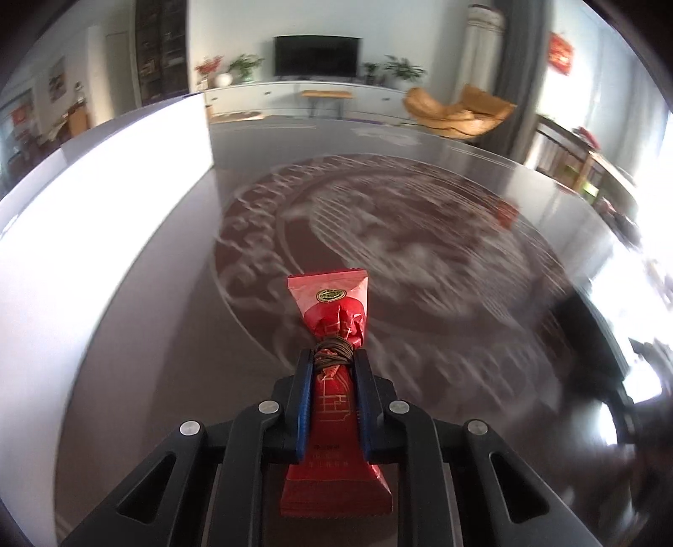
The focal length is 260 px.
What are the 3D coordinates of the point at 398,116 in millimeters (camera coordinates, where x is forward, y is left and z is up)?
(2159, -709, 1798)

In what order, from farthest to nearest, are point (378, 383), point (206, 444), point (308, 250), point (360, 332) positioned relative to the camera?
1. point (308, 250)
2. point (360, 332)
3. point (378, 383)
4. point (206, 444)

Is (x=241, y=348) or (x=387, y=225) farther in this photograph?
(x=387, y=225)

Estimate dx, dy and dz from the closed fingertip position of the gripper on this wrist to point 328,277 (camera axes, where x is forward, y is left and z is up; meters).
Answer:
(0.006, 0.000, 0.042)

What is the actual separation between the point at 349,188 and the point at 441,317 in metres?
0.16

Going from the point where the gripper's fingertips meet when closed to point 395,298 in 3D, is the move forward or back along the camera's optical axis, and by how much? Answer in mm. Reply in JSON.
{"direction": "forward", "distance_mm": 33}

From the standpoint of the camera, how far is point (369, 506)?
61 millimetres

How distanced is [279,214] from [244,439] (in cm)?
18.9

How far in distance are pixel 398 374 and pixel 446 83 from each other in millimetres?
3200

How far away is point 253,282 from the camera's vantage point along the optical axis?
16.6cm

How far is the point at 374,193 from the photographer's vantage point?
247 mm

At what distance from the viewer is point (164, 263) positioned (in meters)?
0.17

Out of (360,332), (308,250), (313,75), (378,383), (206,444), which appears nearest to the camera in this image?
(206,444)

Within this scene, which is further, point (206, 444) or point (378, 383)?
point (378, 383)

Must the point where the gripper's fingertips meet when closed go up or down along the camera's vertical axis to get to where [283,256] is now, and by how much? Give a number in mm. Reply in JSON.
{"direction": "up", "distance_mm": 60}

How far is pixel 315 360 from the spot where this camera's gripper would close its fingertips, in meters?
0.02

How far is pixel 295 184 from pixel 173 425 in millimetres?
237

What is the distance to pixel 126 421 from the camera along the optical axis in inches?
3.84

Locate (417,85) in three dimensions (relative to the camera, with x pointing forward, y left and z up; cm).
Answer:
(197.6, -93.5, 218.4)

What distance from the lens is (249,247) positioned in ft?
0.61

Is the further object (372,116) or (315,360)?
(372,116)

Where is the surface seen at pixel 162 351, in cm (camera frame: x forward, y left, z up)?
(12.9, 10.0, -3.6)

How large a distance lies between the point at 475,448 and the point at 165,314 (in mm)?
176

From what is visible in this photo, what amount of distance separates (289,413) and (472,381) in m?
0.11

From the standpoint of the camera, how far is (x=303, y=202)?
0.23 m

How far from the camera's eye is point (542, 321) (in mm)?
157

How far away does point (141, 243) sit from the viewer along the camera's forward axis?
0.18 metres
